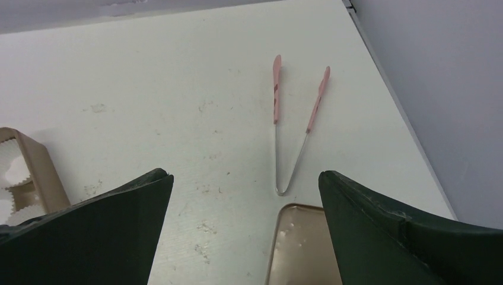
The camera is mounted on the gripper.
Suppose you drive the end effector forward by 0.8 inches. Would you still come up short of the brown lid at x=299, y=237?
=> yes
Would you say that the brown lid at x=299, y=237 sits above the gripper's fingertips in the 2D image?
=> No.
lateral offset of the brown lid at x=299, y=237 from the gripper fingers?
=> The left/right gap between the gripper fingers and the brown lid at x=299, y=237 measures 72 millimeters right.
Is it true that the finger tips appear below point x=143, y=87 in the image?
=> Yes.
